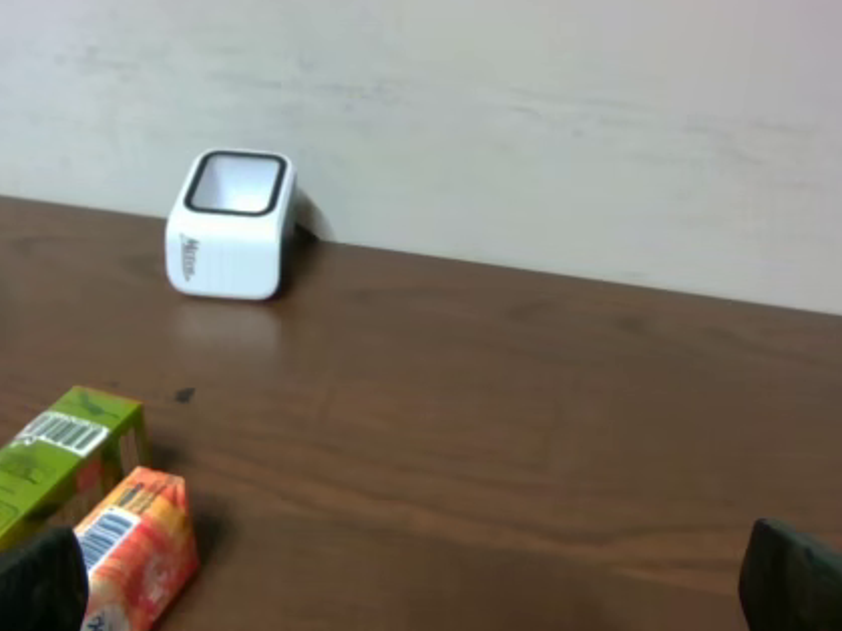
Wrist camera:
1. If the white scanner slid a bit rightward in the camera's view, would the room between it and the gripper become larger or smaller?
smaller
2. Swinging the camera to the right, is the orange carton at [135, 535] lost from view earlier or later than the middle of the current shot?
earlier
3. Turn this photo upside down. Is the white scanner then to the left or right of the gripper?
right
